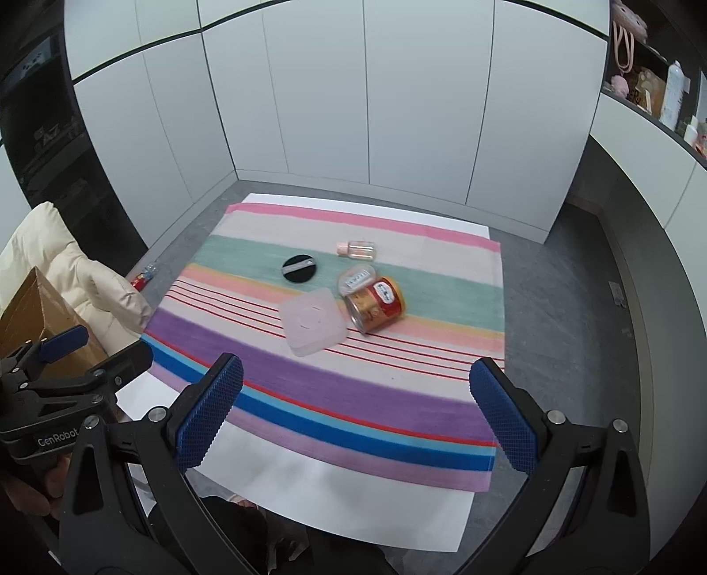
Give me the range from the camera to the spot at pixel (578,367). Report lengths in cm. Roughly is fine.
Around 70 centimeters
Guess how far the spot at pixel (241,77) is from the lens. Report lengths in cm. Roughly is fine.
Around 100 centimeters
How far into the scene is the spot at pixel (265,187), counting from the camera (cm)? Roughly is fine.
Around 147 centimeters
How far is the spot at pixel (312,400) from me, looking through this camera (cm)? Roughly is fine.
Around 30 centimeters
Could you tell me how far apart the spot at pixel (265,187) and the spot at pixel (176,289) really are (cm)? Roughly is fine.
Around 120 centimeters
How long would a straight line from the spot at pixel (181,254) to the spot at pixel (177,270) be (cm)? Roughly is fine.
Around 11 centimeters
